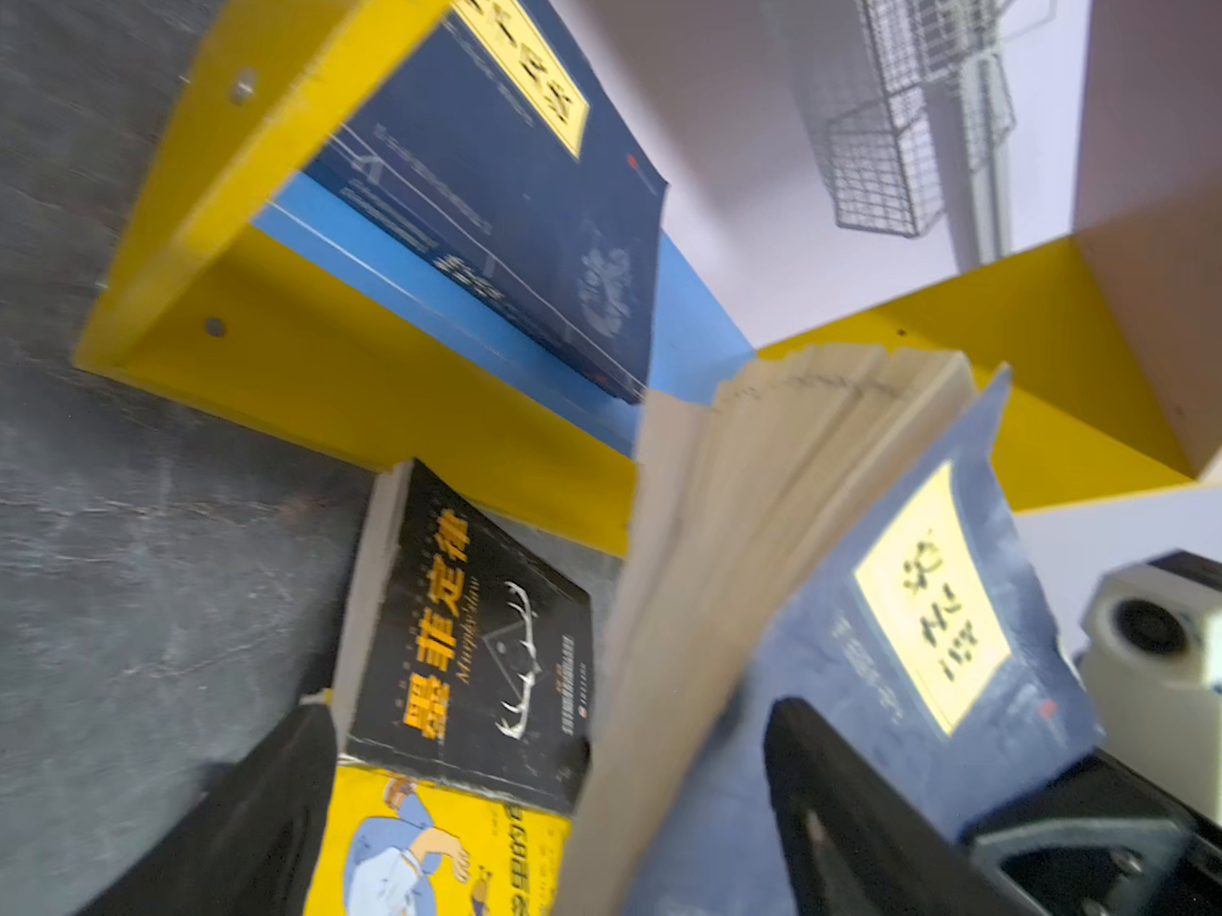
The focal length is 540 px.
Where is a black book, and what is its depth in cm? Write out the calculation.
Pixel: (463, 683)
Edge pixels: (441, 783), (503, 530)
Apparent span = √((503 − 441)² + (783 − 530)²) = 260 px
Real span ≈ 14.5 cm
Depth = focal length × real span ÷ apparent span = 540 × 14.5 ÷ 260 = 30.1 cm
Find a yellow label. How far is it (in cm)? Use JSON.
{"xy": [918, 580], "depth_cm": 12.2}
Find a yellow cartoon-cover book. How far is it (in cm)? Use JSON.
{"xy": [426, 850], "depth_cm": 26.3}
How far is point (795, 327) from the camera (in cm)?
80.7
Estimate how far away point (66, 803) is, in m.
0.192
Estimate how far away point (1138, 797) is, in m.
0.192
